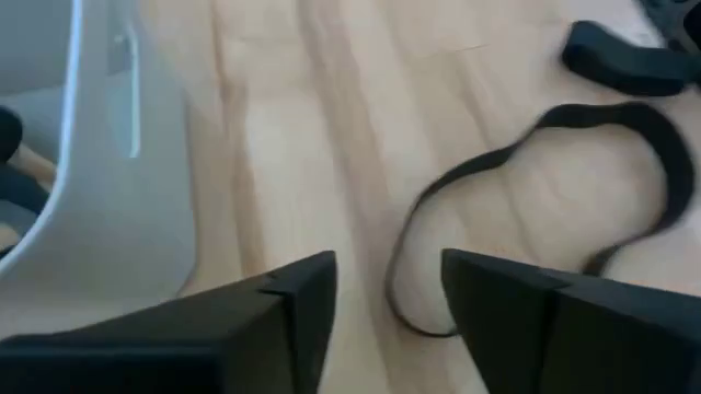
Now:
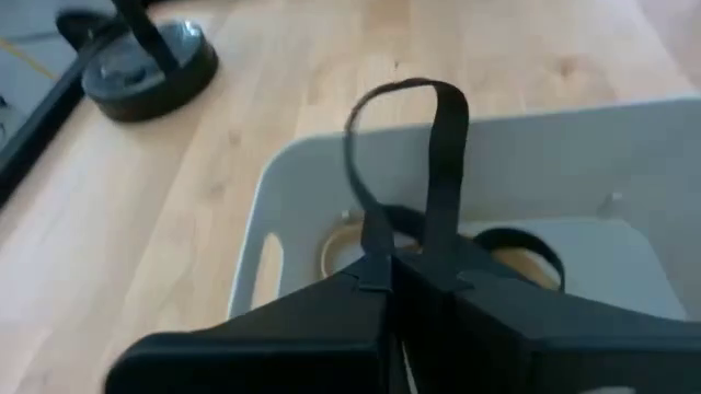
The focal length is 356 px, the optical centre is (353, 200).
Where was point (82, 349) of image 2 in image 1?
out of view
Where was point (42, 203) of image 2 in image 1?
out of view
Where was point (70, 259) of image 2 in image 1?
out of view
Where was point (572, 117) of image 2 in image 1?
out of view
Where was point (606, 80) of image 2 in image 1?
out of view
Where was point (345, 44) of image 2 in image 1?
out of view
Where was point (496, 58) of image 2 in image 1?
out of view
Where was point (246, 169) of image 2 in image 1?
out of view
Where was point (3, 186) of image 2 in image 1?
out of view
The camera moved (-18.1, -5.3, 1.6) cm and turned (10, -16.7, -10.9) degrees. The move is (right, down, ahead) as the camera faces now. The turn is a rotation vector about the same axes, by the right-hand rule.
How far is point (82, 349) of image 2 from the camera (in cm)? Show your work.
Match in image 1: out of view, so can't triangulate
Depth by eye ≈ 21.5 cm
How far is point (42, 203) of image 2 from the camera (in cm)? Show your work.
Match in image 1: out of view, so can't triangulate
Depth by eye ≈ 29.6 cm
